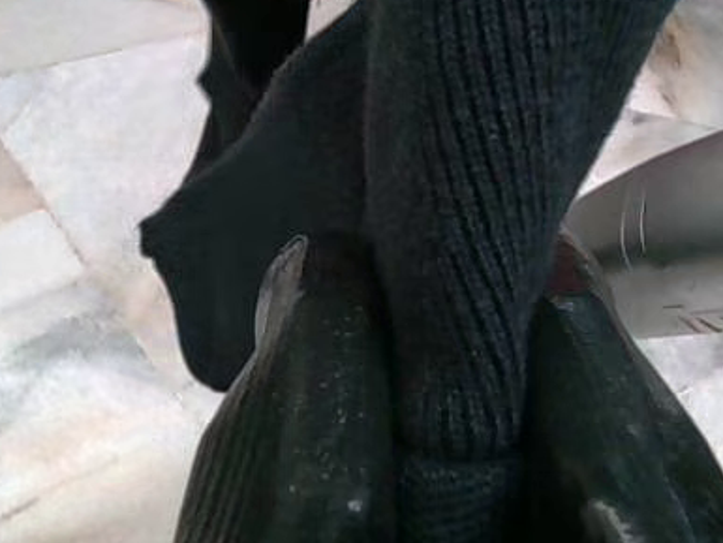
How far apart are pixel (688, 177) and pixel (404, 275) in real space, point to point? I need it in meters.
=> 0.319m
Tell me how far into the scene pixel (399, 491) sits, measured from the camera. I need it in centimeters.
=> 6.5cm
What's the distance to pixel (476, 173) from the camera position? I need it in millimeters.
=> 61mm
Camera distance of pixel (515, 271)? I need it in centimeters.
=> 6.3cm
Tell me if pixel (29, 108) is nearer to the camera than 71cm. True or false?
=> false
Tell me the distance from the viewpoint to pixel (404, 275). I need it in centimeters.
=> 6.6cm
